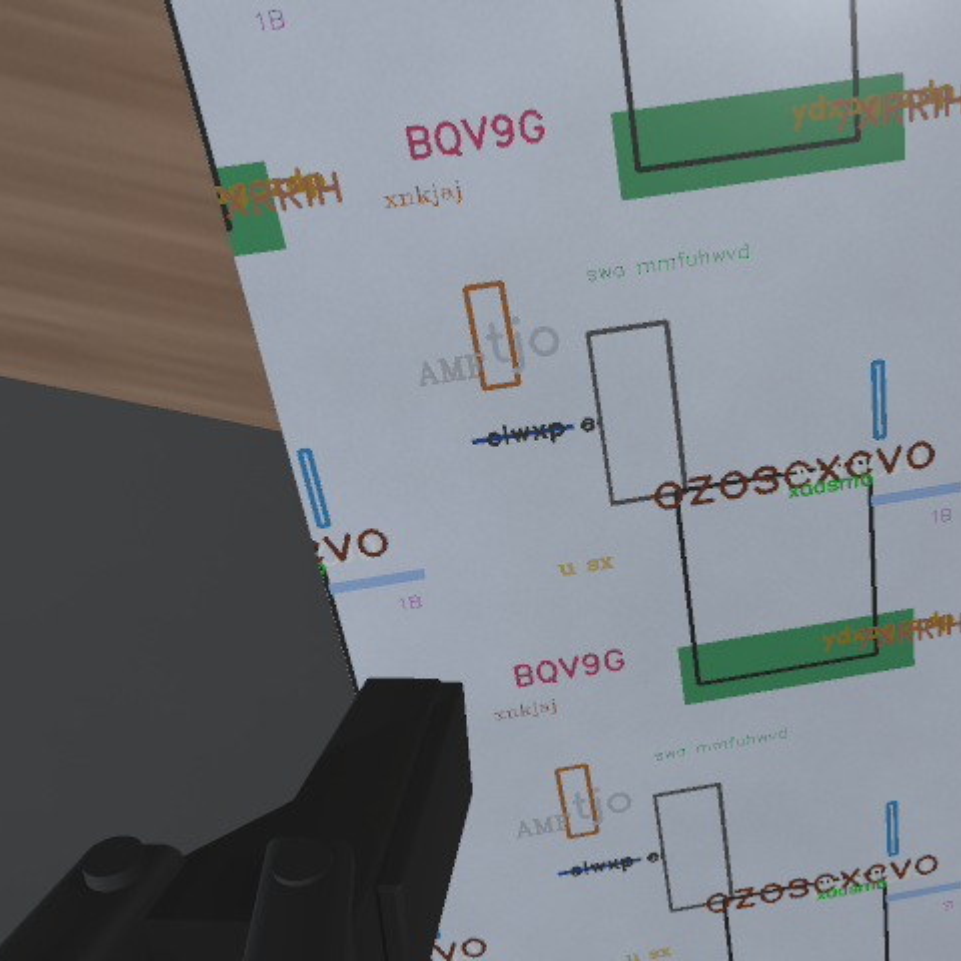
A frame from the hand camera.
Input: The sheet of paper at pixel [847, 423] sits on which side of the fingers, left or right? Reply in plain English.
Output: I'm going with right.
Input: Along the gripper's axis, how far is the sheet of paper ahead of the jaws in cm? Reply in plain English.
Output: Looks like 9.6 cm.
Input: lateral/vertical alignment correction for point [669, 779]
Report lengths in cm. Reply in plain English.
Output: Slide 1.3 cm left and 8.1 cm down.
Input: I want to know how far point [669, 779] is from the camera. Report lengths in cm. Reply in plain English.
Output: It's roughly 23.9 cm from the lens.
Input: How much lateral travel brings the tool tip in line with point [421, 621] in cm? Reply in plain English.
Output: For point [421, 621]: 5.8 cm left.
